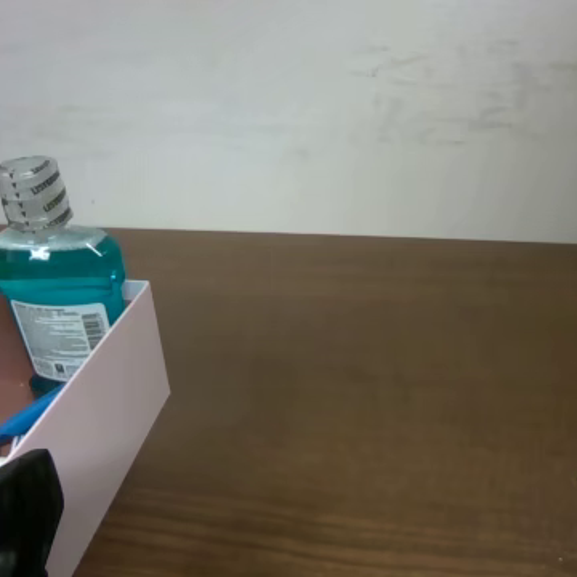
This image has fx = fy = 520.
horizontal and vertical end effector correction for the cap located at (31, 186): Left 14.5 centimetres / up 0.7 centimetres.
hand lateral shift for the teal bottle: Left 14.0 centimetres.
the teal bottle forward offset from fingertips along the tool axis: 18.8 centimetres.
